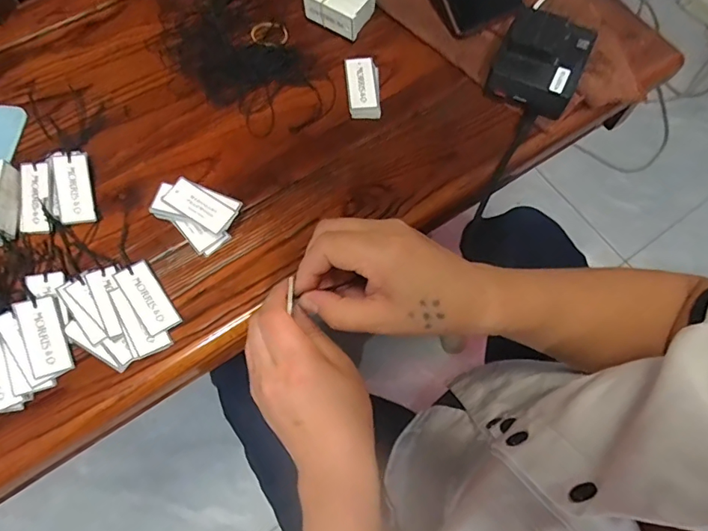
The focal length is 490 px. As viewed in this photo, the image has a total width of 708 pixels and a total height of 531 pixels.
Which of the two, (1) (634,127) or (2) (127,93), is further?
(1) (634,127)

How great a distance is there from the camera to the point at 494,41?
17.93 inches

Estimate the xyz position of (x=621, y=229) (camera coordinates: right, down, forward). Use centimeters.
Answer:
(66.5, -8.8, 120.7)

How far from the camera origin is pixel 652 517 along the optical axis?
173 millimetres

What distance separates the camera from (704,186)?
123.8cm

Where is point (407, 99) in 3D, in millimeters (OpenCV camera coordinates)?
(49, -152, 447)

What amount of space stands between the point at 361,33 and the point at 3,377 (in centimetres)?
42.1

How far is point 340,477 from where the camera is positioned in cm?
29.1

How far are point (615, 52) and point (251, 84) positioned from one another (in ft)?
1.122

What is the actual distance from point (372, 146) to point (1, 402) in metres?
0.340

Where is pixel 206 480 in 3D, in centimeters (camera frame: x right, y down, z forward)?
(-29.4, 42.8, 96.6)

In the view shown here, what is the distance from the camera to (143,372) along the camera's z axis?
35.8 centimetres

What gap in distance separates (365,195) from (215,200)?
0.403 feet

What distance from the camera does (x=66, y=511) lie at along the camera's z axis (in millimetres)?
971

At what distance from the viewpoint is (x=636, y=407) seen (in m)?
0.240

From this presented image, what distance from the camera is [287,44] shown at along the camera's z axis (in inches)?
18.48

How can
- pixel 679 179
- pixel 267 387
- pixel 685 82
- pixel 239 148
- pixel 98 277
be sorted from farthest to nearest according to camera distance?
pixel 685 82
pixel 679 179
pixel 239 148
pixel 98 277
pixel 267 387

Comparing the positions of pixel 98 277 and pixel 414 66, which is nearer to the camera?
pixel 98 277

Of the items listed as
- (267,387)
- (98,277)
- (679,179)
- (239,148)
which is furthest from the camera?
(679,179)

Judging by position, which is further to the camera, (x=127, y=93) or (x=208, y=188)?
(x=127, y=93)

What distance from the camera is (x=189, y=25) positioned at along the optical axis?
0.482 m

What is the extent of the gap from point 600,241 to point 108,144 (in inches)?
44.44

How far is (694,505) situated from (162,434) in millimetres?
1003
